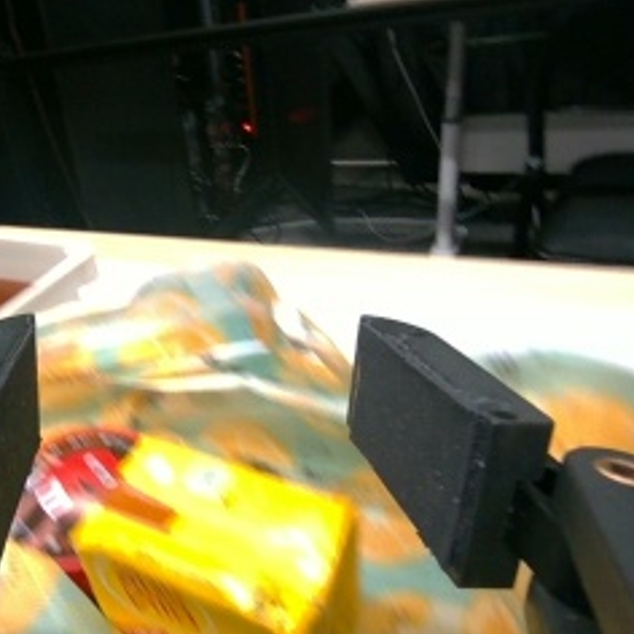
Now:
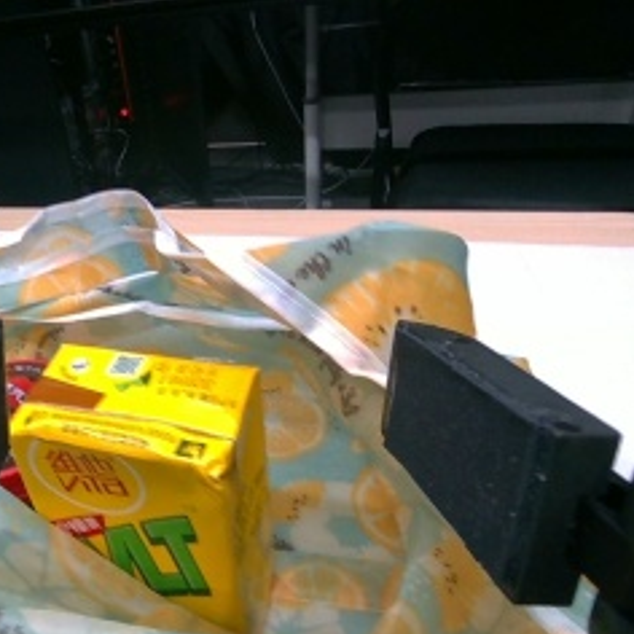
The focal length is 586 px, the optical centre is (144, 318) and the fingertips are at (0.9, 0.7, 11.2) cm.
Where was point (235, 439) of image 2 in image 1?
[317, 594]
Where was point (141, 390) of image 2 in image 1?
[221, 514]
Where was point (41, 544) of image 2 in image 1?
out of view
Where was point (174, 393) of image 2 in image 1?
[257, 523]
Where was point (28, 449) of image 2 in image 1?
[97, 562]
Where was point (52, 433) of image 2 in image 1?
[124, 557]
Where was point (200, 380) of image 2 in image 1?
[286, 510]
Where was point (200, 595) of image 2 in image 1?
out of view
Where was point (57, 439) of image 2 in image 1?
[129, 563]
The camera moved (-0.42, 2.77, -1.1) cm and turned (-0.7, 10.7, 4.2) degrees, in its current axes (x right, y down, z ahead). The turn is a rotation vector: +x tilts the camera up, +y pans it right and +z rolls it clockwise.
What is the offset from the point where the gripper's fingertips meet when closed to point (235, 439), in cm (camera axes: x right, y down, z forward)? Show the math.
Match in image 1: (317, 594)
Lens distortion: small
Corrected for the turn = (317, 594) rotated by (0.7, -10.7, -4.2) degrees = (221, 566)
Parallax in y = 566 - 439 = 127 px
Pixels from centre = 566 - 318 = 248 px
Depth = (focal length × move down - pixels from centre × move ahead) / parallax = (586 × 2.77 - 248 × (-1.1)) / 127 = (1623.22 - (-272.8)) / 127 = 1896.02 / 127 = 14.9 cm
Right of the camera = (x - centre x) × depth / focal length = (235 - 144) × 14.9 / 586 = 2.3 cm
Down from the camera = (y - centre y) × depth / focal length = (439 - 318) × 14.9 / 586 = 3.1 cm
From the fingertips = (right, down, depth) - fingertips = (2.3, 3.1, 14.9) - (0.9, 0.7, 11.2) = (1.4, 2.4, 3.7) cm
Would closing now pinch that exact spot? no
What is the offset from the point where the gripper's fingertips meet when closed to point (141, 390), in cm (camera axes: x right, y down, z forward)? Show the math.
Match in image 1: (221, 514)
Lens distortion: small
Corrected for the turn = (221, 514) rotated by (0.7, -10.7, -4.2) degrees = (125, 502)
Parallax in y = 502 - 390 = 112 px
Pixels from centre = 502 - 318 = 184 px
Depth = (focal length × move down - pixels from centre × move ahead) / parallax = (586 × 2.77 - 184 × (-1.1)) / 112 = (1623.22 - (-202.4)) / 112 = 1825.62 / 112 = 16.3 cm
Right of the camera = (x - centre x) × depth / focal length = (141 - 144) × 16.3 / 586 = -0.1 cm
Down from the camera = (y - centre y) × depth / focal length = (390 - 318) × 16.3 / 586 = 2.0 cm
From the fingertips = (right, down, depth) - fingertips = (-0.1, 2.0, 16.3) - (0.9, 0.7, 11.2) = (-1.0, 1.3, 5.1) cm
Would closing now pinch that exact spot? no
